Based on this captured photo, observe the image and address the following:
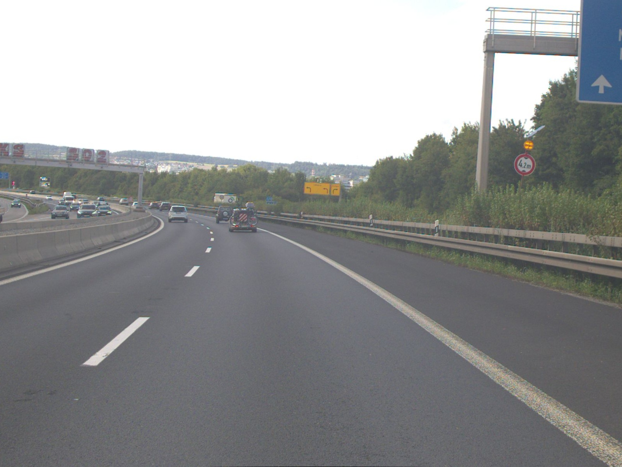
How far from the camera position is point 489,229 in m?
39.6

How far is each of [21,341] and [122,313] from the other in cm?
396

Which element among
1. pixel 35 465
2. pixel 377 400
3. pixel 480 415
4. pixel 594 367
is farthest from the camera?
pixel 594 367

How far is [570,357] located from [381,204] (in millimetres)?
59045

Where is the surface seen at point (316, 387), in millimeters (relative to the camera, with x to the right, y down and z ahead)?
(47, 1342, 11673)

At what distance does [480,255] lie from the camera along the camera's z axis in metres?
39.8

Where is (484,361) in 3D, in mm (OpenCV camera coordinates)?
(1795, 1313, 13741)

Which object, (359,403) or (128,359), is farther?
(128,359)

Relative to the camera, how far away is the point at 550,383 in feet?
39.8

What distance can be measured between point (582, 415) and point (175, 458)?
3.48 meters

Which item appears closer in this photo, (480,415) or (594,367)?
(480,415)

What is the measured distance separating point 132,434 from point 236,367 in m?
4.02

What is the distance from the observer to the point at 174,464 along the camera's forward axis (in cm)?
813

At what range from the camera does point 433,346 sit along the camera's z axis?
15228 millimetres

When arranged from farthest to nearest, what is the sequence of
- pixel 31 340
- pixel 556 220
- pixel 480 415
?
pixel 556 220 → pixel 31 340 → pixel 480 415

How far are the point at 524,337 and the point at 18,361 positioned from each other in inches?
251

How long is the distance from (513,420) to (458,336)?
6622 mm

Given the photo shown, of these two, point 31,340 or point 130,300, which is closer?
point 31,340

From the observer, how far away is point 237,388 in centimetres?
1147

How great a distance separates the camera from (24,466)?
26.0ft

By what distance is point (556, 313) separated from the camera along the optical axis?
20.3 m

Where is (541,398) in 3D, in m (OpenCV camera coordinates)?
(1.90, 1.36, 11.02)

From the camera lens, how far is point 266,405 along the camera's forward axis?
10.5 metres
